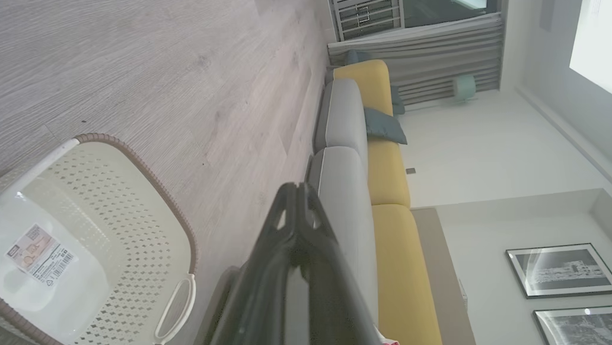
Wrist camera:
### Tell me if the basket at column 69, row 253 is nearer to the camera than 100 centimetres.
Yes.

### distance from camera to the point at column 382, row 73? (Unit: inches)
122.0 inches.

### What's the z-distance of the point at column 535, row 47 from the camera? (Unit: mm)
About 3692 millimetres from the camera.

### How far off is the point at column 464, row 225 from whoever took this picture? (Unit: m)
Somewhere near 2.842 metres.

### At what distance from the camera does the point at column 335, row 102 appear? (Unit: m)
Roughly 2.598 metres from the viewpoint.

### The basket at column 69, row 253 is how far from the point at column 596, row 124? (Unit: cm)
426.1 centimetres or so.

